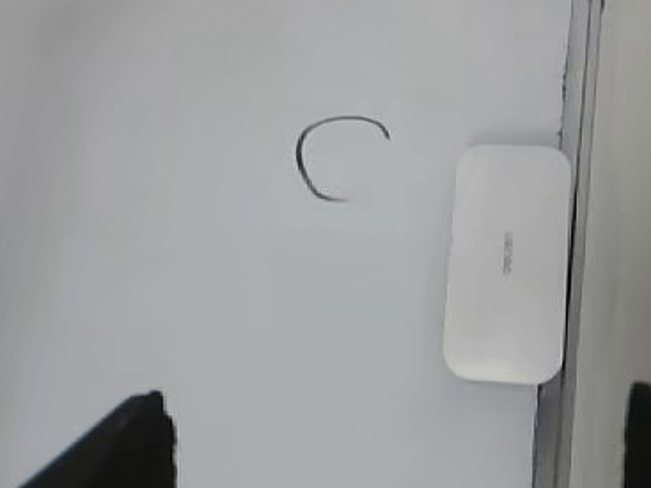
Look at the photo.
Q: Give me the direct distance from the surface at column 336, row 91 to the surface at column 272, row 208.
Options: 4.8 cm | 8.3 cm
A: 8.3 cm
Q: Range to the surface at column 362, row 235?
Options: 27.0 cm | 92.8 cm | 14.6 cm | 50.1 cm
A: 50.1 cm
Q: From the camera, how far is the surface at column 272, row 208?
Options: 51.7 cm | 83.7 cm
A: 51.7 cm
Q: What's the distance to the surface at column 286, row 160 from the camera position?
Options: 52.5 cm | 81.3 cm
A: 52.5 cm
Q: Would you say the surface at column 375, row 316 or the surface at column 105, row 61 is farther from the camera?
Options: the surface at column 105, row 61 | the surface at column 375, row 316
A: the surface at column 105, row 61
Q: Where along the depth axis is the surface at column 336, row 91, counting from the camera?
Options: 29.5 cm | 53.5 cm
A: 53.5 cm
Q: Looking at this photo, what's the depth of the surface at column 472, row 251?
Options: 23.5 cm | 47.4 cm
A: 47.4 cm
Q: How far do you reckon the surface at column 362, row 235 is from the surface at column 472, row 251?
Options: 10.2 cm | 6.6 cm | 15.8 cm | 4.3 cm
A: 6.6 cm
